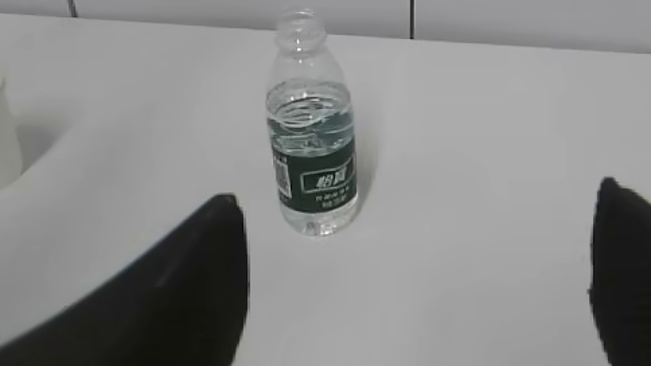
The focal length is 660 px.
How wide must the gripper open to fit around the bottle at [312, 129] (centimeters)? A rough figure will do.

6 cm

